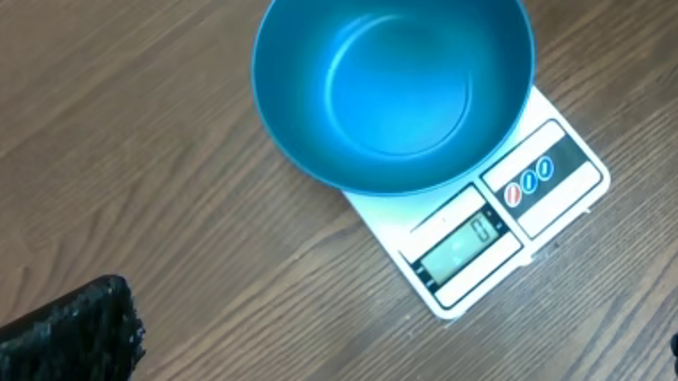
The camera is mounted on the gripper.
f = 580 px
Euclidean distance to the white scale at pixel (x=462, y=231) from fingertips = 297 millimeters
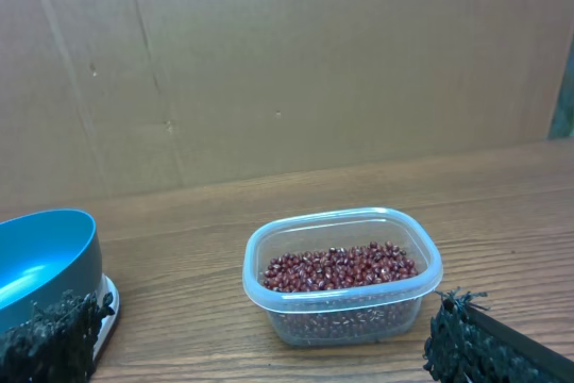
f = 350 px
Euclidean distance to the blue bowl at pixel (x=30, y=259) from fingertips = 384 millimeters
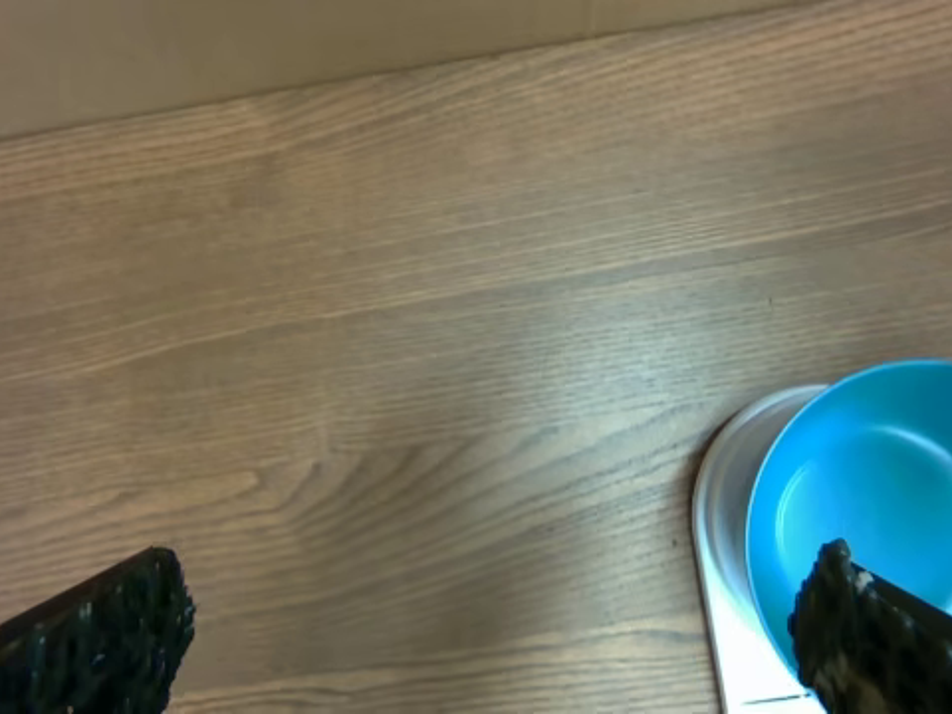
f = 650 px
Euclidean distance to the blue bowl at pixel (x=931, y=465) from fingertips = 332 millimeters
